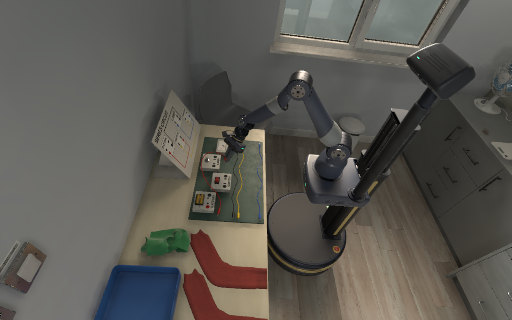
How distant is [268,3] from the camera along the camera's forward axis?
184.9 cm

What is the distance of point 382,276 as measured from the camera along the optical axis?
6.246ft

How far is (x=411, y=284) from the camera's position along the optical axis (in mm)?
1889

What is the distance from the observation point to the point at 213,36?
202.7 cm

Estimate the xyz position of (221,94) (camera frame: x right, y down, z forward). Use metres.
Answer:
(-0.286, -0.543, 2.120)

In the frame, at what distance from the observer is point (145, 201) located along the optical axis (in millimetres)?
1242

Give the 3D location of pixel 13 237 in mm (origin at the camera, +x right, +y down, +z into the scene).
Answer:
(-506, 162, 533)

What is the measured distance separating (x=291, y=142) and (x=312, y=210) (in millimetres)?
1007

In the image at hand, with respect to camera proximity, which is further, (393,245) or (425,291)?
(393,245)

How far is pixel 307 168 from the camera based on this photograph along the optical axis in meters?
1.33

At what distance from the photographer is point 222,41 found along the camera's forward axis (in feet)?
6.74

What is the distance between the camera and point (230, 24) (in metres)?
1.96

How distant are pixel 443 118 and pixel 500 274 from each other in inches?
50.18

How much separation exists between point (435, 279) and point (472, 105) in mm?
1463

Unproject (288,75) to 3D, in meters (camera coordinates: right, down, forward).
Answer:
(0.290, -0.753, 2.278)

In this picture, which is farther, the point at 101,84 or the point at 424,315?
the point at 424,315

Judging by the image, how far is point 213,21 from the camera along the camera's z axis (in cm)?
194.3

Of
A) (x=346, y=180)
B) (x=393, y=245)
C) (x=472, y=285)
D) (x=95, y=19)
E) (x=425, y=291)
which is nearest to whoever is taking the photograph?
(x=95, y=19)

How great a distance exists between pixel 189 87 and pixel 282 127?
103.8 centimetres

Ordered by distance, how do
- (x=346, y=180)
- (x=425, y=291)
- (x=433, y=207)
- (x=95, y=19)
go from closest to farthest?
(x=95, y=19), (x=346, y=180), (x=425, y=291), (x=433, y=207)

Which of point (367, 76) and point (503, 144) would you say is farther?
point (367, 76)

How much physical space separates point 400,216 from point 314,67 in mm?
1523

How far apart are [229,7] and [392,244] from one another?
88.21 inches
